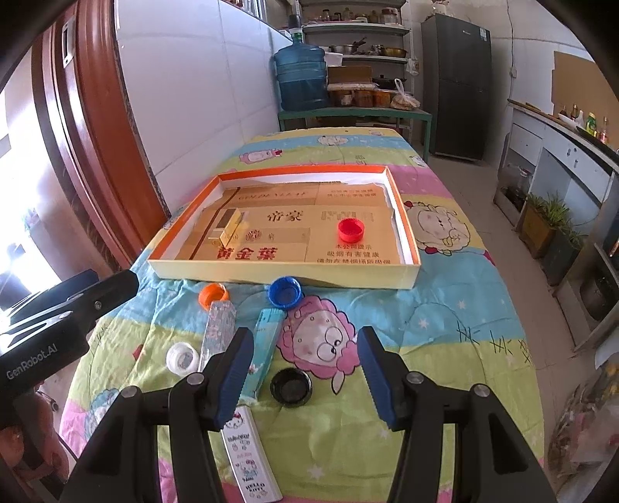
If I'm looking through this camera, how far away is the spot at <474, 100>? Approximately 1299 millimetres.
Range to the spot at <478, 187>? Approximately 1408 millimetres.
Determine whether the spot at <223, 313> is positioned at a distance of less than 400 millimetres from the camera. Yes.
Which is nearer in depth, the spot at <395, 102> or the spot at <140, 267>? The spot at <140, 267>.
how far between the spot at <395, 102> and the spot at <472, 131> Approximately 1293 millimetres.
